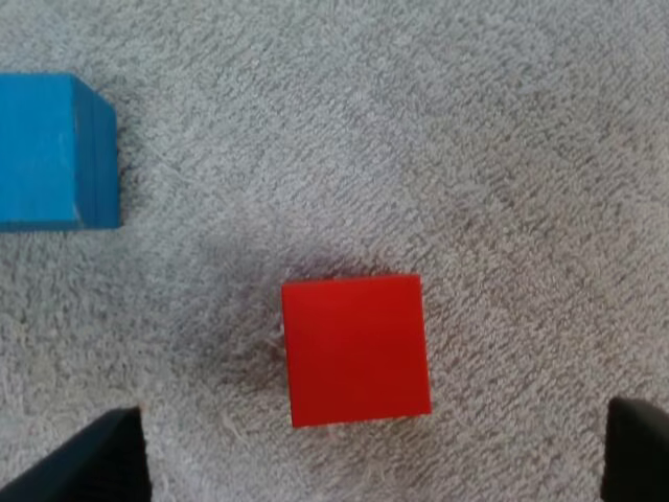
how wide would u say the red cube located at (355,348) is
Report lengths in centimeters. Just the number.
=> 4.0
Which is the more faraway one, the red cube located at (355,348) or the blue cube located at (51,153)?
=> red cube
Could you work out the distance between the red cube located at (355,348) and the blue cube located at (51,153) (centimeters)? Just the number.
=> 9.3
